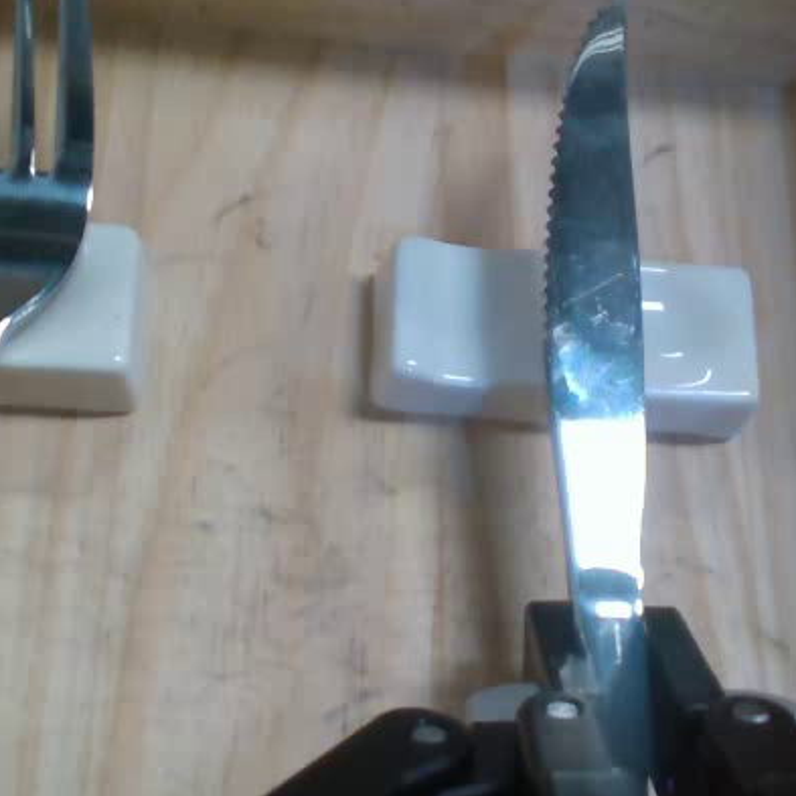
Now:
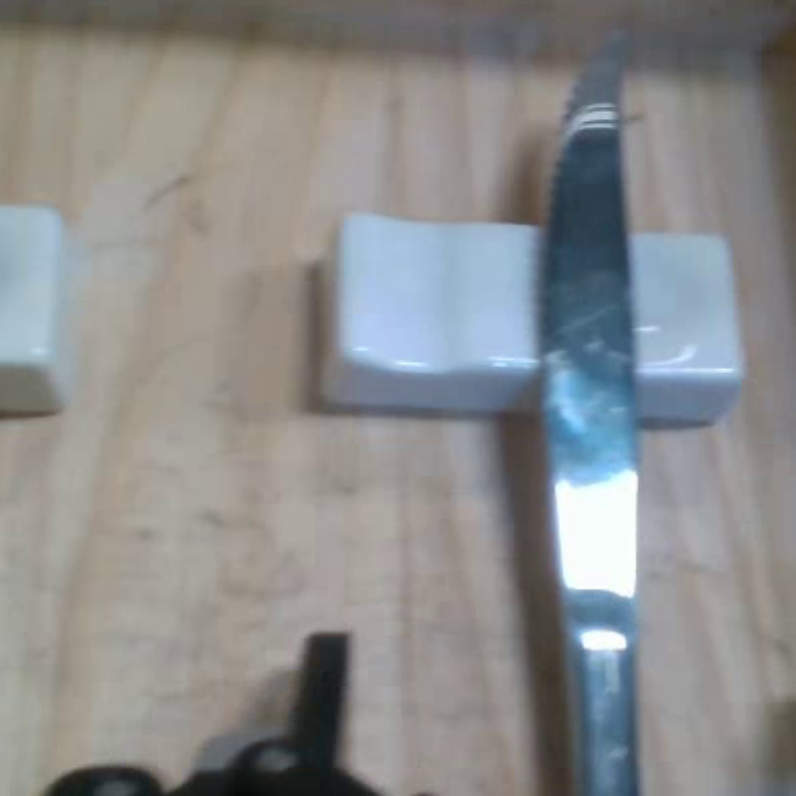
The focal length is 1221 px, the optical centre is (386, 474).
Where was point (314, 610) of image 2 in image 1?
[356, 600]
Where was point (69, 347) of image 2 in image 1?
[141, 352]
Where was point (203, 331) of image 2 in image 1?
[261, 340]
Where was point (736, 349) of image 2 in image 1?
[751, 374]
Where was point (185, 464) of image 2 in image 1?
[242, 463]
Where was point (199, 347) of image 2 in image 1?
[257, 355]
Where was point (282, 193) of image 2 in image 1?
[336, 213]
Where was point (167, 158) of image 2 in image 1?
[231, 178]
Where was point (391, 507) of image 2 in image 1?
[429, 508]
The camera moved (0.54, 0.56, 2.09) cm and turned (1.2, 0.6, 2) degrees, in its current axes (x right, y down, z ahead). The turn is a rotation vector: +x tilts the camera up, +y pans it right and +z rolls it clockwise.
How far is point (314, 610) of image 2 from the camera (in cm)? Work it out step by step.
In image 1: (356, 600)
Lens distortion: small
With the camera's turn undone = (356, 600) rotated by (-1.2, -0.6, -2) degrees = (348, 627)
Parallax in x = 348 - 314 = 34 px
Pixels from centre = 348 - 386 = -38 px
Depth = (focal length * move right - pixels from centre * move ahead) / parallax = (1221 * 0.54 - (-38) * 2.09) / 34 = (659.34 - (-79.42)) / 34 = 738.76 / 34 = 21.7 cm
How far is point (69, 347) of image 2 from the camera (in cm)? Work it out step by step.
In image 1: (141, 352)
Lens distortion: small
With the camera's turn undone = (141, 352) rotated by (-1.2, -0.6, -2) degrees = (124, 386)
Parallax in x = 124 - 69 = 55 px
Pixels from centre = 124 - 386 = -262 px
Depth = (focal length * move right - pixels from centre * move ahead) / parallax = (1221 * 0.54 - (-262) * 2.09) / 55 = (659.34 - (-547.58)) / 55 = 1206.92 / 55 = 21.9 cm
